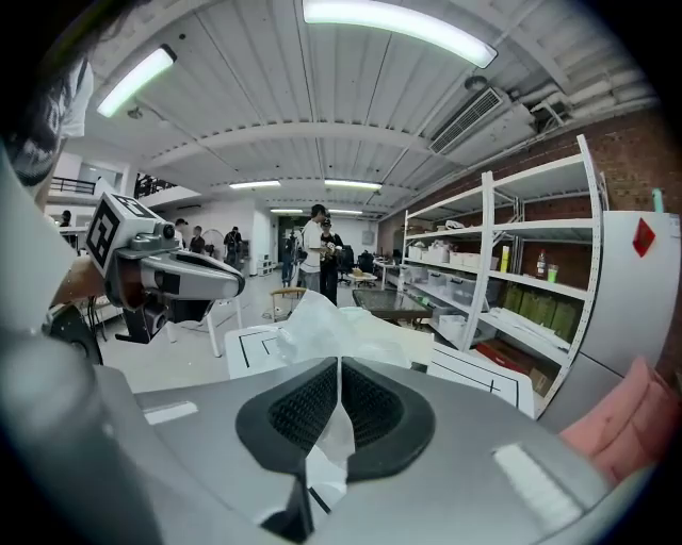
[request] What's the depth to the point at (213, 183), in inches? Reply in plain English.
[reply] The point at (213, 183) is at a depth of 139.9 inches.
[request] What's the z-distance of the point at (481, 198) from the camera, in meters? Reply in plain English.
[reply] Relative to the camera, the point at (481, 198) sits at a depth of 1.459 meters.
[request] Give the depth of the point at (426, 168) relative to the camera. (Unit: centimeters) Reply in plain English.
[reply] From the lens, the point at (426, 168) is about 279.3 centimeters away.
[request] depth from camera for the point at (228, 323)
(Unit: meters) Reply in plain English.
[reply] In this image, the depth of the point at (228, 323) is roughly 2.019 meters.
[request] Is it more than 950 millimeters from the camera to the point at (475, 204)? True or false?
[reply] true
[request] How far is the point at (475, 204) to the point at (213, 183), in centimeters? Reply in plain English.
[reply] In the real scene, the point at (475, 204) and the point at (213, 183) are separated by 600.7 centimeters, point to point.
